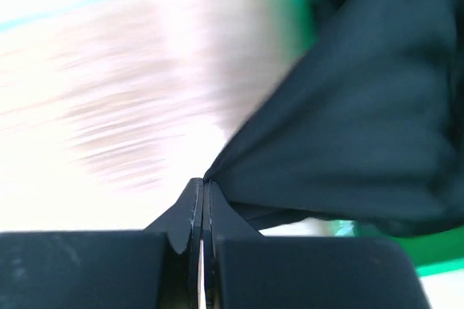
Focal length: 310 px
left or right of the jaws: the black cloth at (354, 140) Right, I think.
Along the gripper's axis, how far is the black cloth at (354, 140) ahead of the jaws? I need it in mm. 113 mm from the fingertips.
